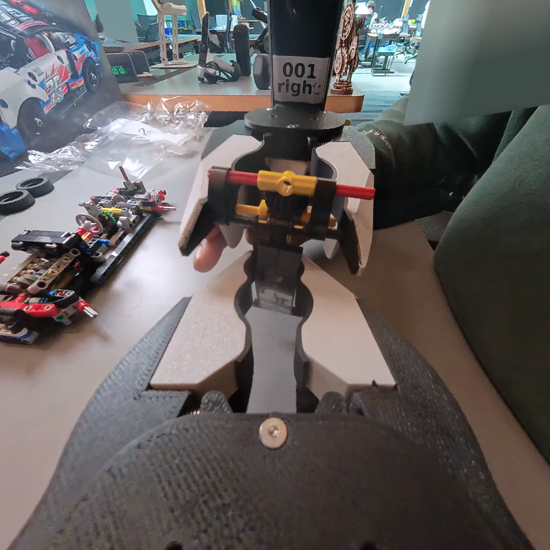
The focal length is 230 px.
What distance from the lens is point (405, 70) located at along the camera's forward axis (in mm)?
4151

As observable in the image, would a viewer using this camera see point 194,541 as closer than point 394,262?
Yes

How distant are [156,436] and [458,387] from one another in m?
0.205

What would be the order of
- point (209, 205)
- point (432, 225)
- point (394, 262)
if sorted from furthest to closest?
point (432, 225) > point (394, 262) > point (209, 205)

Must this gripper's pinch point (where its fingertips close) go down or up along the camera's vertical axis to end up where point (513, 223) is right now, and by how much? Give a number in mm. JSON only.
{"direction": "up", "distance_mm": 23}

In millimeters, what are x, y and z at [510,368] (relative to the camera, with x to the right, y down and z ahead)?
(161, 64, 158)

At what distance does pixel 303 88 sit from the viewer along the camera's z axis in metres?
0.174

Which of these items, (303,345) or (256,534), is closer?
(256,534)

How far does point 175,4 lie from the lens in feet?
2.821

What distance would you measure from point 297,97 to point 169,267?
202mm

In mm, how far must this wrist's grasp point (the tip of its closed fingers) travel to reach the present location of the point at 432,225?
282

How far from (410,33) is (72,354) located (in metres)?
6.209

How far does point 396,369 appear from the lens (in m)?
0.068

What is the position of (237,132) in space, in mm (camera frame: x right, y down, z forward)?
(-26, -99, 160)

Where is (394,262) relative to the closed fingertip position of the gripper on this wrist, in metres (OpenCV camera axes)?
(0.133, 0.000, 0.104)

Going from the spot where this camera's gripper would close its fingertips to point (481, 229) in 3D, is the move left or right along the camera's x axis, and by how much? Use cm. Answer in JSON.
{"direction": "right", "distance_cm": 16.9}

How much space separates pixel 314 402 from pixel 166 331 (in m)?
0.127

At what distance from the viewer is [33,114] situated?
41.4cm

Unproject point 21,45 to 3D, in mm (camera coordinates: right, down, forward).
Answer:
(-414, -375, 377)

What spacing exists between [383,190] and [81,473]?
0.338 metres

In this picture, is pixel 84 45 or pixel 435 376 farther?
pixel 84 45

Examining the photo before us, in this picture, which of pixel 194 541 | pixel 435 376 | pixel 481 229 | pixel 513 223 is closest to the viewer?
pixel 194 541

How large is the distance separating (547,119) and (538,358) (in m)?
0.163

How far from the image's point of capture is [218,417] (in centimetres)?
5.3

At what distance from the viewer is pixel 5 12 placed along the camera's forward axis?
35.4 cm

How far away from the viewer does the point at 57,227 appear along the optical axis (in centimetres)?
30.5

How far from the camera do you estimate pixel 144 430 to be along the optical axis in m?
0.054
